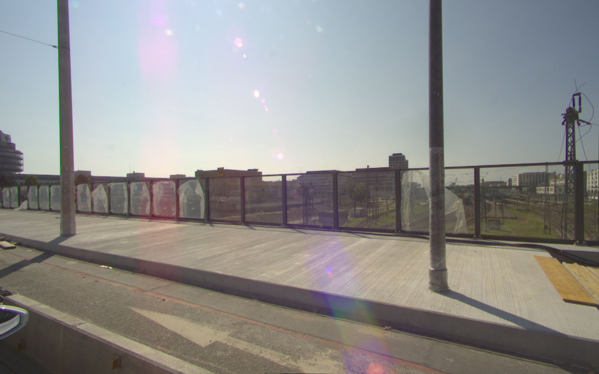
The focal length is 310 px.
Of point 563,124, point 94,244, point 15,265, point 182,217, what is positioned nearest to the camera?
point 15,265

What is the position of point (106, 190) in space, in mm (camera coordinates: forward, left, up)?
(17403, 10985, 119)

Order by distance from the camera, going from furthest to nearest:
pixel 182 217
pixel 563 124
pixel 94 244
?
pixel 563 124
pixel 182 217
pixel 94 244

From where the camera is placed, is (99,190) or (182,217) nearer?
(182,217)

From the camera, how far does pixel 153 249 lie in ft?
24.1

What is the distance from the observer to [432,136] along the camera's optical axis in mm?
4180

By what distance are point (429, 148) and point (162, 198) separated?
13639 mm

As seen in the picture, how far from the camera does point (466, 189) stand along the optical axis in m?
8.02

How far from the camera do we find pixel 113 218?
594 inches

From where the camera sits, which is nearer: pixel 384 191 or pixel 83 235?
pixel 384 191

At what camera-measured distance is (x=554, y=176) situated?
709 centimetres

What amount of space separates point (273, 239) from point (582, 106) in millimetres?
16985

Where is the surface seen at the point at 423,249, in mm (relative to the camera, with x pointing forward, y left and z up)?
(6760, -2738, -1204)

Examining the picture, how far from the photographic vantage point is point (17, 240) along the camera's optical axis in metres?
10.1

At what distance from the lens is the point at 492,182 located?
774cm

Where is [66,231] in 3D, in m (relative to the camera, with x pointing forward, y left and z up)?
(9.90, 7.53, -1.21)

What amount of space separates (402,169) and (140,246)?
7368mm

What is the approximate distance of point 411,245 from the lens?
7.27 meters

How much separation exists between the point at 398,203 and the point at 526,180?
3.03 m

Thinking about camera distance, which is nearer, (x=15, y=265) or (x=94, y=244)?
(x=15, y=265)

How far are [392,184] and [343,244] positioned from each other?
261cm

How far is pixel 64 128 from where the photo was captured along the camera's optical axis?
9887 mm

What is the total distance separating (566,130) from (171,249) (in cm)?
2228
